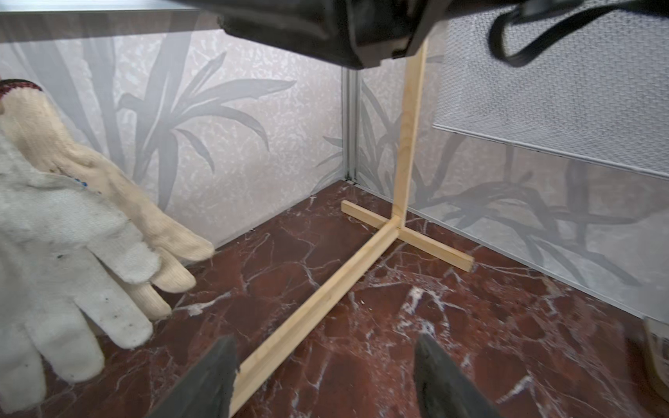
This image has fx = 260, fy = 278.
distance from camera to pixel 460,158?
Somewhere near 55.1 centimeters.
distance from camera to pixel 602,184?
Somewhere near 41.5 centimeters.
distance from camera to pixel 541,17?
Somewhere near 8.9 centimeters.
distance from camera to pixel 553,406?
Somewhere near 30.3 centimeters.
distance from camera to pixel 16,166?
Somewhere near 16.0 centimeters.
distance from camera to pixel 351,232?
Somewhere near 54.1 centimeters.
